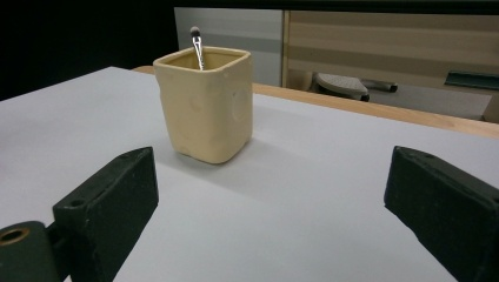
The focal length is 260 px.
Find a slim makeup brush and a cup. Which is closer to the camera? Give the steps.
Slim makeup brush: pixel (194, 31), depth: about 29.5 cm
Cup: pixel (206, 96), depth: about 23.6 cm
Compare the depths: 23.6 < 29.5
Closer: cup
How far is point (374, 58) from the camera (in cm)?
128.0
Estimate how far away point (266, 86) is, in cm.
54.5
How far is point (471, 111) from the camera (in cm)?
164.7
